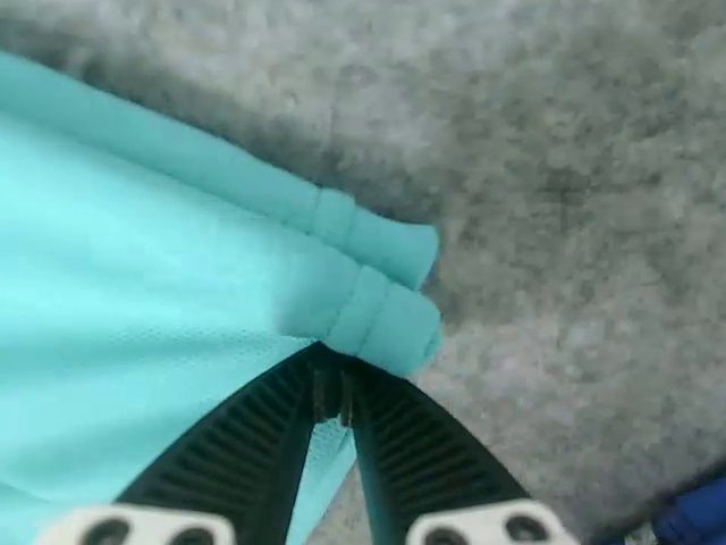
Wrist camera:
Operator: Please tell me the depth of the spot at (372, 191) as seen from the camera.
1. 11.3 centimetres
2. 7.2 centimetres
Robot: 1
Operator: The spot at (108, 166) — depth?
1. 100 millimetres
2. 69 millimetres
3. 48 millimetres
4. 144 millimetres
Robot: 1
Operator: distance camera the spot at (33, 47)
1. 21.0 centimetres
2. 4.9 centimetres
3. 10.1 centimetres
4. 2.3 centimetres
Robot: 3
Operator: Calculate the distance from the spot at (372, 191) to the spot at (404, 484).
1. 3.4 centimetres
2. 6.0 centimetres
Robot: 2
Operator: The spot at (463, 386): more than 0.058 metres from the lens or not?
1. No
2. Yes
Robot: 2
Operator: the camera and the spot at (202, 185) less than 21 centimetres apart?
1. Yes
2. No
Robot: 1
